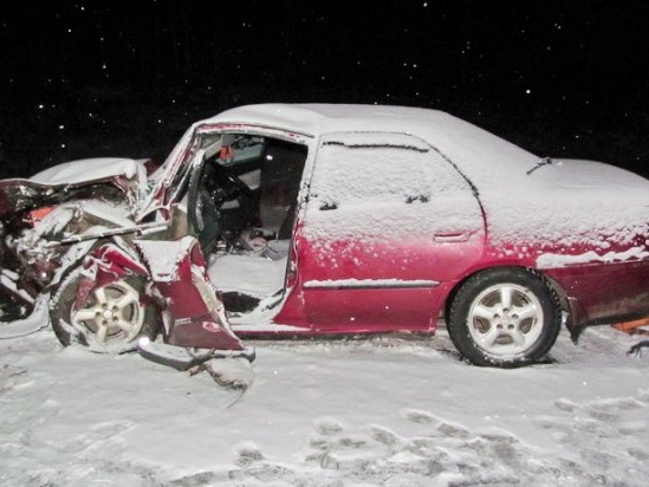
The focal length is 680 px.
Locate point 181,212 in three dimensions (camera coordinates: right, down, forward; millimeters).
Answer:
(-926, -203, 4399)

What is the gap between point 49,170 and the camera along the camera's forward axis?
213 inches

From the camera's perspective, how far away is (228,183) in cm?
652

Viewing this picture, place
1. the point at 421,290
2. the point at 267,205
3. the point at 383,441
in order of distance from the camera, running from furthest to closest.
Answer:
the point at 267,205 → the point at 421,290 → the point at 383,441

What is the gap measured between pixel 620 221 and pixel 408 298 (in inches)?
57.3

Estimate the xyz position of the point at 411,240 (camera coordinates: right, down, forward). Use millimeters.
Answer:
(558, -19, 4384)

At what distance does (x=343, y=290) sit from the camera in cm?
443

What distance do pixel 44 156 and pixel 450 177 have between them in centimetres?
1371

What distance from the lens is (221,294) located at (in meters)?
4.85

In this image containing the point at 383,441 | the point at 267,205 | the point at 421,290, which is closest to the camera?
the point at 383,441

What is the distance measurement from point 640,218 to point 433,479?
228 centimetres

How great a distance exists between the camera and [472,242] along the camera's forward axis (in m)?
4.39

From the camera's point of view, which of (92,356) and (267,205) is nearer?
(92,356)

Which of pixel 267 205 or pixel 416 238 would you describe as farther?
pixel 267 205

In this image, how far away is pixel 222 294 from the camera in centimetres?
497

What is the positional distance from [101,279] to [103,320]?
0.30 meters

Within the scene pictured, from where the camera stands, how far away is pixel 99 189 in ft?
16.4

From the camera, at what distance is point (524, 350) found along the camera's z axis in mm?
4592

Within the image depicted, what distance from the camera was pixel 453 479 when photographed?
346 centimetres

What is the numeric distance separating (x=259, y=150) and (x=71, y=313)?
9.63 ft

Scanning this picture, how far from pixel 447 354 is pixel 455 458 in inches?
50.7

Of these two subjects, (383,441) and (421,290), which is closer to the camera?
(383,441)

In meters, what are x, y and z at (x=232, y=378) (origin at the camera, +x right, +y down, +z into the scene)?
(-0.58, 0.86, 4.32)
